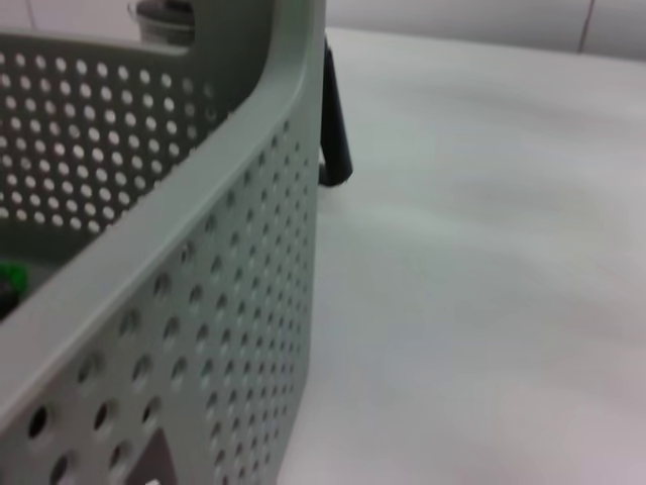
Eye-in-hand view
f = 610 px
1. Does the surface at (606,33) sit beyond the 30 centimeters mark from the camera?
Yep.
2. Does the surface at (57,197) sit beyond the 10 centimeters mark from the camera?
Yep.
3. Does the surface at (546,67) sit beyond the 140 centimeters mark from the camera?
Nope.
4. Does the surface at (21,193) sit beyond the 20 centimeters mark from the camera?
Yep.
5. Does the surface at (324,171) sit beyond the 86 centimeters mark from the camera?
Nope.
6. Does the surface at (409,158) sit beyond the 30 centimeters mark from the camera?
Yep.
7. Need depth of the surface at (287,396) from the camera. Report lengths in centimetres.
22.1 centimeters.
